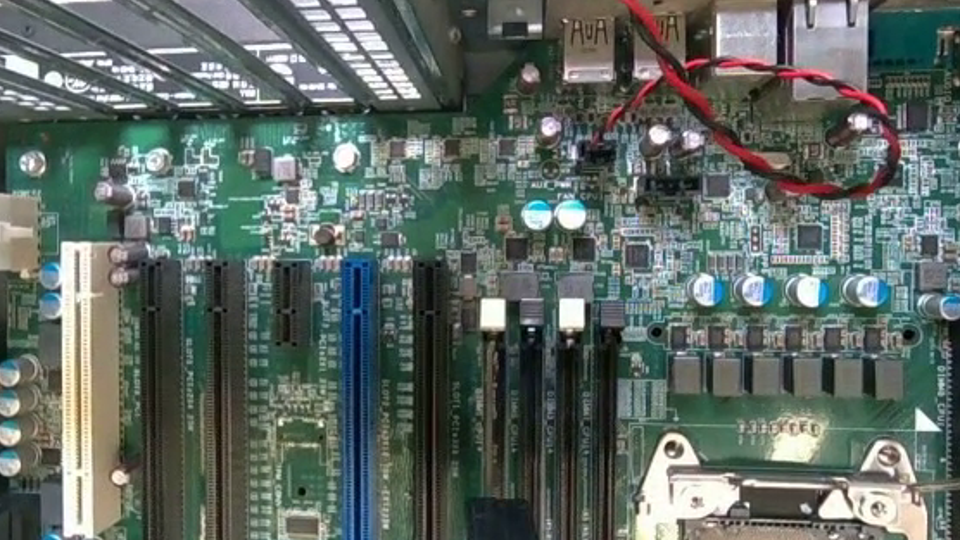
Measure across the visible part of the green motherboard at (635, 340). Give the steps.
Actual size: about 23.7 cm
Endpoints: (120, 342), (949, 340)
Size in pixels = sqrt((949 - 120)^2 + (342 - 340)^2) = 829 px
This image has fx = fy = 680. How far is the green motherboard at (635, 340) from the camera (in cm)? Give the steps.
Distance = focal length * actual size / size in pixels = 680 * 23.7 / 829 = 19.4 cm
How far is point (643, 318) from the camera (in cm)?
19.1
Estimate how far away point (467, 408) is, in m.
0.20
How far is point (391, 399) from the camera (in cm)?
20.0
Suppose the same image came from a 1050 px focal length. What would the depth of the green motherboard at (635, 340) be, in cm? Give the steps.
Distance = focal length * actual size / size in pixels = 1050 * 23.7 / 829 = 30.0 cm
